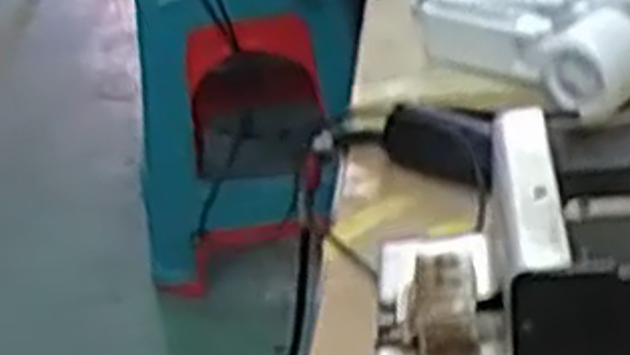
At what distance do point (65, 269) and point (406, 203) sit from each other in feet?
5.042

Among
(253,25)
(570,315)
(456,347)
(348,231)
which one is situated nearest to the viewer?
(570,315)

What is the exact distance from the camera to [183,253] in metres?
2.140

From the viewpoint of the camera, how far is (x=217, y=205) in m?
2.067

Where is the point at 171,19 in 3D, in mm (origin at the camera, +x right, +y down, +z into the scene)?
(-214, -236, 2051)

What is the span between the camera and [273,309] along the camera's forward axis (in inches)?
82.61

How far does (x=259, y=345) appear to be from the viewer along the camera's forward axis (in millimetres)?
2117

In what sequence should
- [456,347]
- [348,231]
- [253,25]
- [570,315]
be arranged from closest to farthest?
[570,315] < [456,347] < [348,231] < [253,25]

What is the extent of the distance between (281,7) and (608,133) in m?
1.332

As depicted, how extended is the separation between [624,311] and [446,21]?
467 millimetres

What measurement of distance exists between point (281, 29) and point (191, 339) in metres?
0.520

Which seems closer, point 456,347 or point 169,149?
point 456,347

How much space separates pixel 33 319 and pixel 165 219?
28.0 centimetres

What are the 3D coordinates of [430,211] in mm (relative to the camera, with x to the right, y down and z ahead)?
(70, 21, 835)

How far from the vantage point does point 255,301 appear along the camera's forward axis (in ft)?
6.918

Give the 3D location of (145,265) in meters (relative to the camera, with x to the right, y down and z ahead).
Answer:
(-0.268, 0.140, 2.174)

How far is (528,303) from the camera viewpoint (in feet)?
1.712

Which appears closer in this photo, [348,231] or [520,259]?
[520,259]

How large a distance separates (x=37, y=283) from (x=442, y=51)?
1.445 m

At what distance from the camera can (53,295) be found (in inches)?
87.50

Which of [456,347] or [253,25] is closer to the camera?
[456,347]

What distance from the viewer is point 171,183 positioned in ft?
6.856

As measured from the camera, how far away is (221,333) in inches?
84.20
